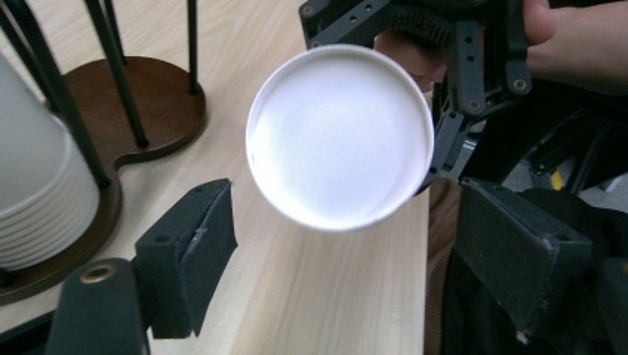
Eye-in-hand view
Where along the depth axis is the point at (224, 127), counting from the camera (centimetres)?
~25.8 cm
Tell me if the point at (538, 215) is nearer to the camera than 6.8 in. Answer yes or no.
yes
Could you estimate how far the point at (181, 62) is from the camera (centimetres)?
~29.3 cm
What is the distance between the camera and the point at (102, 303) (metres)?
~0.054 m
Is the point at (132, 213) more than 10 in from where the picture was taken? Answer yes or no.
no
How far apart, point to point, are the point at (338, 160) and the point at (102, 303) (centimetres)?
~6.4 cm
